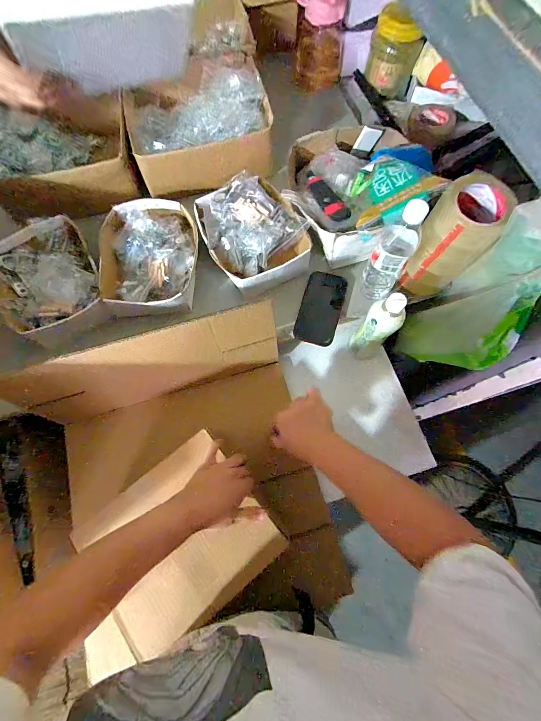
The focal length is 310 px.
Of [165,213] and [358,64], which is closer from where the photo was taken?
[165,213]

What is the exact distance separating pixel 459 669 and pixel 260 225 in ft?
2.22

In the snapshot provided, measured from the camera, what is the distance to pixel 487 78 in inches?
17.90

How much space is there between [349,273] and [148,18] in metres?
0.52

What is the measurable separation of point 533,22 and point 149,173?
0.67 metres

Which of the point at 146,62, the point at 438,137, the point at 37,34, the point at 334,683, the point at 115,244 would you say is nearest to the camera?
the point at 334,683

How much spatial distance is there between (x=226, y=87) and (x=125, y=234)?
1.275ft

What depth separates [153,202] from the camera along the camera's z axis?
0.67 metres

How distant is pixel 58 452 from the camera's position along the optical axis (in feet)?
2.03

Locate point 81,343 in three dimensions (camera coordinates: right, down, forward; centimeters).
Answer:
(-38.5, -3.6, 62.3)

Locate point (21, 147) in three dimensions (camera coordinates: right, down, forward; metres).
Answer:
(-0.552, -0.472, 0.675)

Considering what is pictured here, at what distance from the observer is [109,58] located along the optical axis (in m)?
0.47

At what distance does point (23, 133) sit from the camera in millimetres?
675

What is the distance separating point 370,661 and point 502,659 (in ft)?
0.31

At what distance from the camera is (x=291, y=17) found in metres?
0.79

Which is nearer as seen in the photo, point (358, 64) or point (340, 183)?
point (340, 183)

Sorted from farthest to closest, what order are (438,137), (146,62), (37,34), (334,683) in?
(438,137), (146,62), (37,34), (334,683)

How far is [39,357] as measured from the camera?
0.59m

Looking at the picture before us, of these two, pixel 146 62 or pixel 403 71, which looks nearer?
pixel 146 62

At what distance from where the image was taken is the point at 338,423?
667mm

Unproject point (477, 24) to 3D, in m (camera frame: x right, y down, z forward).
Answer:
(0.301, -0.488, 0.443)

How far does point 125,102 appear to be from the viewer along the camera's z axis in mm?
691

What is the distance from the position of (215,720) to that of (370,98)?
121.4 centimetres
